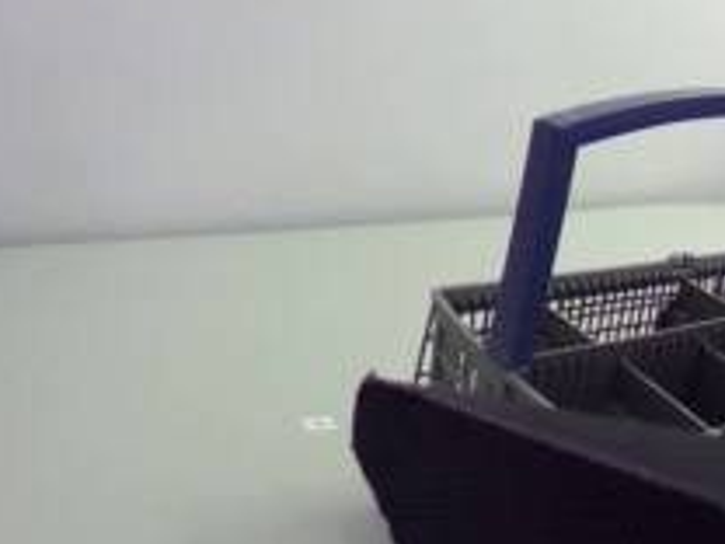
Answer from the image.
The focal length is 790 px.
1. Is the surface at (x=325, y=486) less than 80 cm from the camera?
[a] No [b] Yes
[b]
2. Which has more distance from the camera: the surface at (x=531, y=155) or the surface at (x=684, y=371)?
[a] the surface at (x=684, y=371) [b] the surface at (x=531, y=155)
[a]
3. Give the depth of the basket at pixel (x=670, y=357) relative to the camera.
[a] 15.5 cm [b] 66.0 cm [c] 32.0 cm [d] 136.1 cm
[c]
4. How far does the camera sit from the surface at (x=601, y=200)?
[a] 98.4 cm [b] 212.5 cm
[a]
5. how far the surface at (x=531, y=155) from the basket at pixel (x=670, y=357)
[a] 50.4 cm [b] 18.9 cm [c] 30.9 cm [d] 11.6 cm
[d]
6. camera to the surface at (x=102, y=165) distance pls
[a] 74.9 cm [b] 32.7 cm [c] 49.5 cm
[a]
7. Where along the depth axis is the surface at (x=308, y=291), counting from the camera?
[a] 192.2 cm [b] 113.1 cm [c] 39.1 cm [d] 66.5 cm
[d]
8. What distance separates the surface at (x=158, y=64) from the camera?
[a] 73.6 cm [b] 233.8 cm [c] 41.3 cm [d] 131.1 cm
[a]
